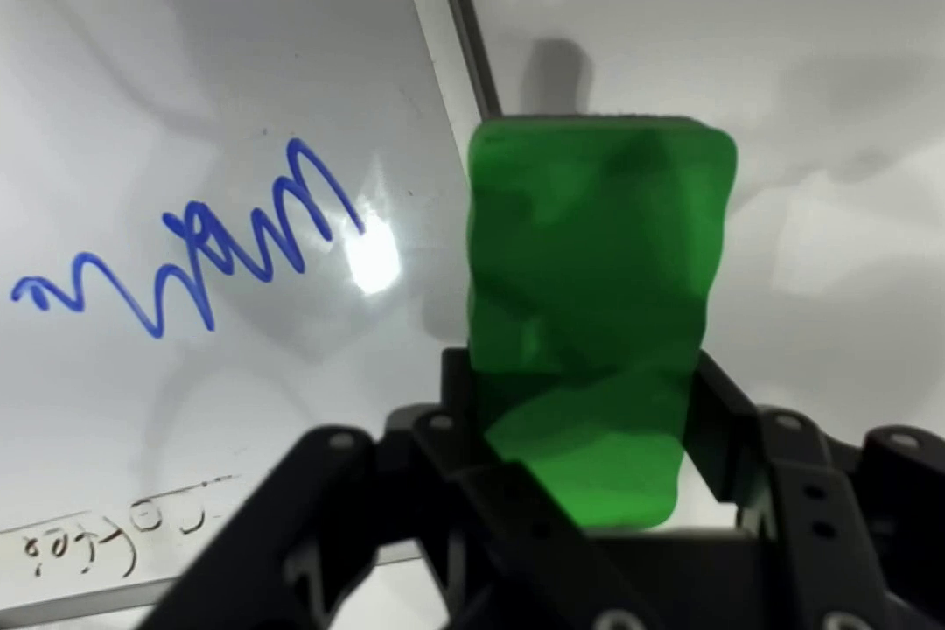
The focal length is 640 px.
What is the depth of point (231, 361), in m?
0.272
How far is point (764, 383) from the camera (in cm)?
26.1
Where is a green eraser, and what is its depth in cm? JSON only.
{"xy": [602, 189], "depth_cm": 13.3}
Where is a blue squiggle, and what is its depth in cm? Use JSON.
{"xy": [198, 226], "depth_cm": 24.8}
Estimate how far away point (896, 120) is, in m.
0.217
